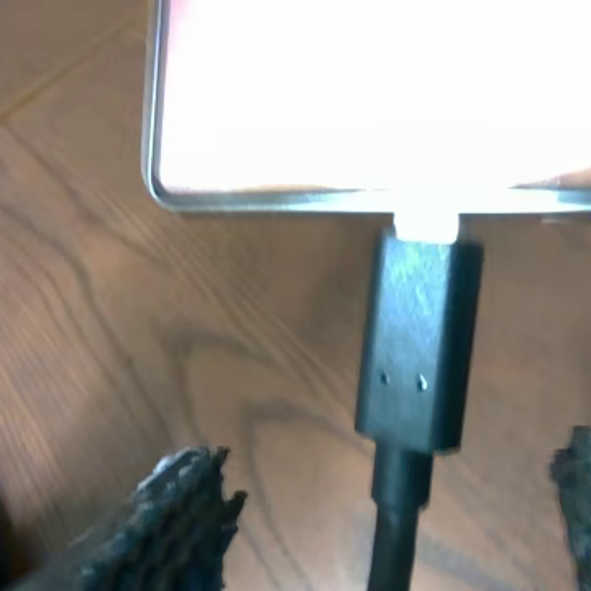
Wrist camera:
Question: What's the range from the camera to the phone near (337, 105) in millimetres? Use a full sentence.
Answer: The phone near (337, 105) has a depth from the camera of 58 mm.

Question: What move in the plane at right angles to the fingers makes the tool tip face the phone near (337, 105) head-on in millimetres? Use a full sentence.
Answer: Aiming the tool tip at the phone near (337, 105) without moving forward requires 4 mm left and 65 mm up.

